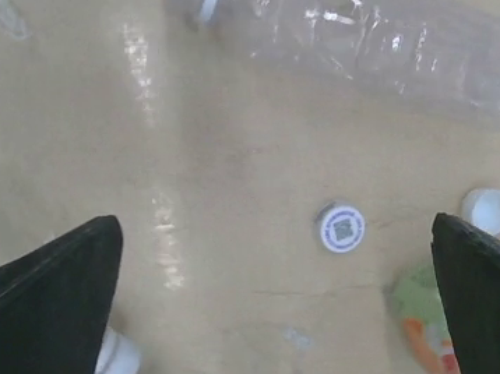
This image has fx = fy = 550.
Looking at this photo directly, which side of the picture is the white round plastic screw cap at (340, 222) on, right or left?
right
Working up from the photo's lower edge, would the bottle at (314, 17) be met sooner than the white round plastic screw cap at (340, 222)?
no
